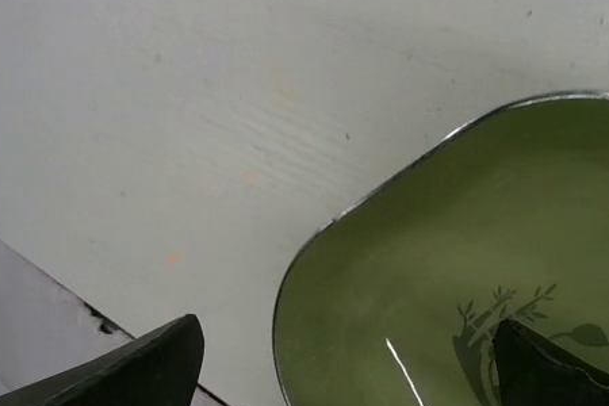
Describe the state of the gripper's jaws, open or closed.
Open, holding nothing

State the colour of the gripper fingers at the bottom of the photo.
The gripper fingers are black.

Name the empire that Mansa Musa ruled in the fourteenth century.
The Mali Empire

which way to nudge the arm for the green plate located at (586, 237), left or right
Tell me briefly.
To reach the green plate located at (586, 237), the hand has to go right.

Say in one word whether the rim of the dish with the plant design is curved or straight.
Curved

